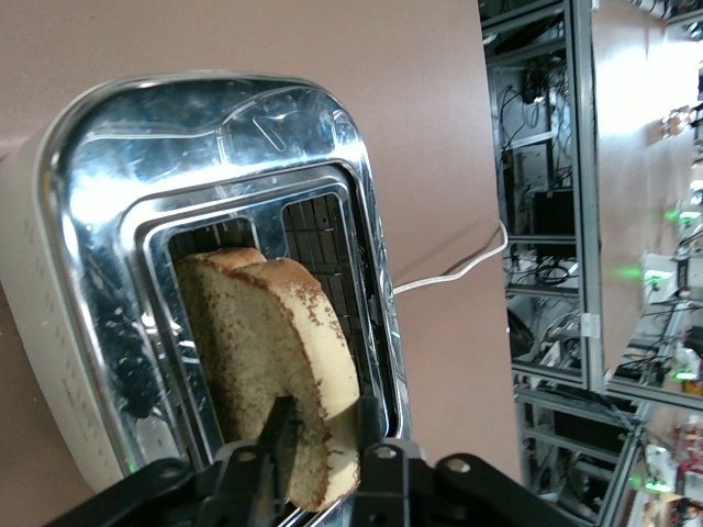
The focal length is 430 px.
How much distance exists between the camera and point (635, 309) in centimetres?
160.5

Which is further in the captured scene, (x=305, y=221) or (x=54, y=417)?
(x=54, y=417)

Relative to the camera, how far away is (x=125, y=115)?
13.7 cm

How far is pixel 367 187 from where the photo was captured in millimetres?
222

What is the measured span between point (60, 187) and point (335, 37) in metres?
0.390

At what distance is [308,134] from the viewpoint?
18.9 cm

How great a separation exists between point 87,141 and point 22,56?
0.644 feet

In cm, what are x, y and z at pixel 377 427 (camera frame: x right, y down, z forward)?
(0.7, 5.2, 13.5)

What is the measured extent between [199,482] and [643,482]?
225.6 cm

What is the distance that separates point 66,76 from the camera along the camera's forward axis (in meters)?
0.274

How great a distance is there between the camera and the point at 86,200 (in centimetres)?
13.0

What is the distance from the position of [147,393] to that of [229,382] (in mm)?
38

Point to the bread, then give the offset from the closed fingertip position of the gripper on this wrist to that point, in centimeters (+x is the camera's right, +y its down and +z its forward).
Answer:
[275,362], offset (-1.8, -2.4, -0.9)

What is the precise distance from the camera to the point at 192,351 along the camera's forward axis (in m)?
0.157

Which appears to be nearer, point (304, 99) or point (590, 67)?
point (304, 99)

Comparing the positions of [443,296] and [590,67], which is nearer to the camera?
[443,296]

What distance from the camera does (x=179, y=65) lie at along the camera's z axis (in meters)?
0.327

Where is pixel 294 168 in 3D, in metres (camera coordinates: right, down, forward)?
(-0.026, -0.042, 0.185)
